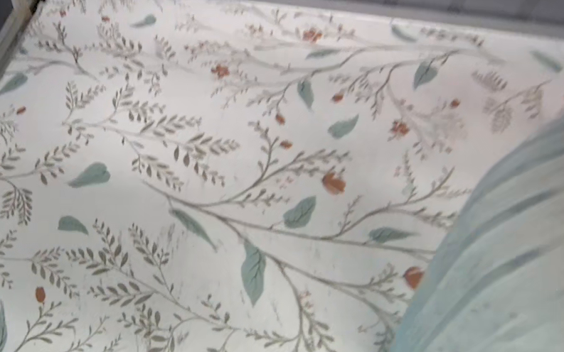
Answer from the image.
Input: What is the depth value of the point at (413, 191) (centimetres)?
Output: The point at (413, 191) sits about 37.7 centimetres away.
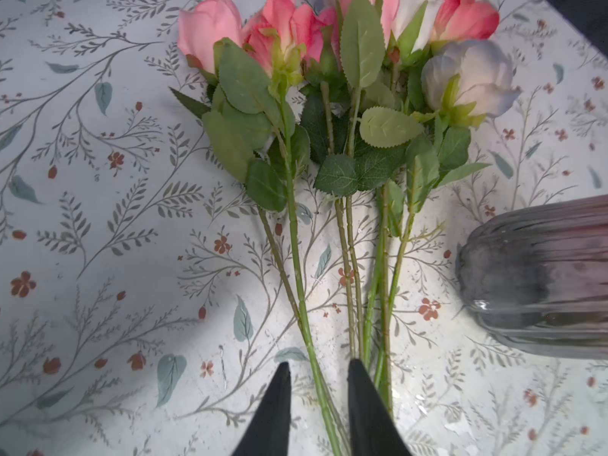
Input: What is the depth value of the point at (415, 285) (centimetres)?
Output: The point at (415, 285) sits about 21.6 centimetres away.
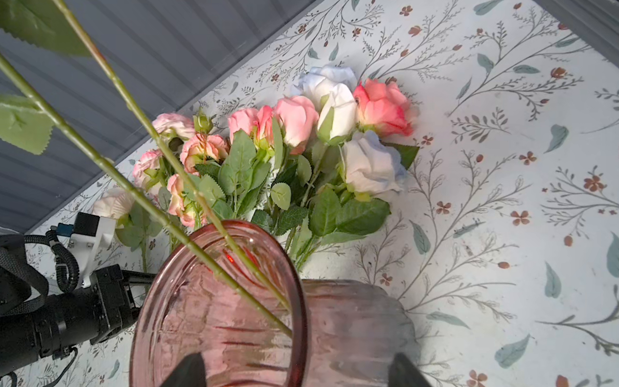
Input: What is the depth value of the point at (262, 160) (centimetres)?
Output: The point at (262, 160) sits about 38.8 centimetres away.
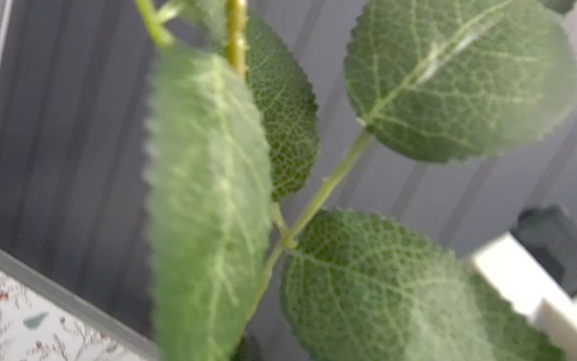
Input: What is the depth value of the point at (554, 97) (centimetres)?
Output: The point at (554, 97) sits about 8.4 centimetres away.
